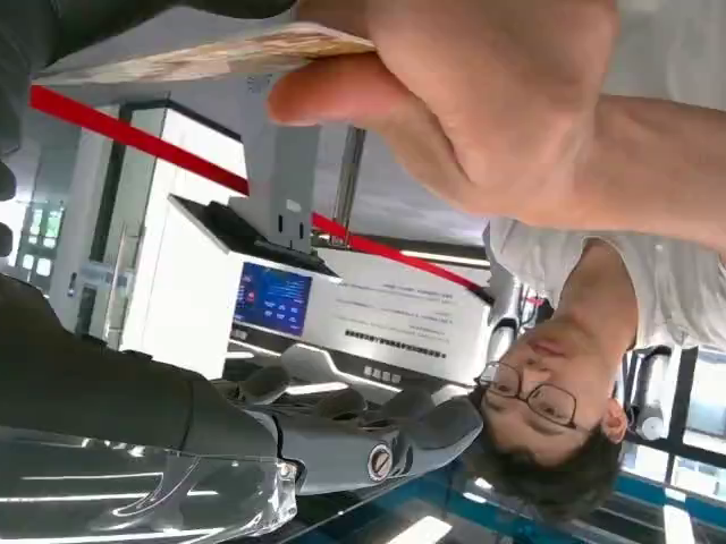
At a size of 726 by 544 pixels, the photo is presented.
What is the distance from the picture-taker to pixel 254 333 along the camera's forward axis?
910.6 centimetres

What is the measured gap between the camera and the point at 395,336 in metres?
7.921

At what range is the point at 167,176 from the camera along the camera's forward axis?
3.201 meters

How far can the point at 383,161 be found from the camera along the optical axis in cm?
383.4

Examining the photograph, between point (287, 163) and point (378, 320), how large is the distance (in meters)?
6.811

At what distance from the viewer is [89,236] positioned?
3438 millimetres

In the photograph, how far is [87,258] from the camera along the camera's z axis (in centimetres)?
341.1

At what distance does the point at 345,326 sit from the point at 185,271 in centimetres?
509.9

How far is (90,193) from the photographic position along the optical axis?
3479mm

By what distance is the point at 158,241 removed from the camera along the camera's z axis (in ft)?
10.492

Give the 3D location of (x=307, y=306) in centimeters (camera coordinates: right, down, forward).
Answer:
(-99.1, 61.7, 872.8)

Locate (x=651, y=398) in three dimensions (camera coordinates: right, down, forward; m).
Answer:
(1.054, 0.464, 1.821)

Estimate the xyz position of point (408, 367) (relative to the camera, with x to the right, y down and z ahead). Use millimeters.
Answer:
(712, 1511, 7761)

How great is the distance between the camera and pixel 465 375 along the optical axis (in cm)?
739.6

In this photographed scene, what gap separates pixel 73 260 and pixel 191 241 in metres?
0.919
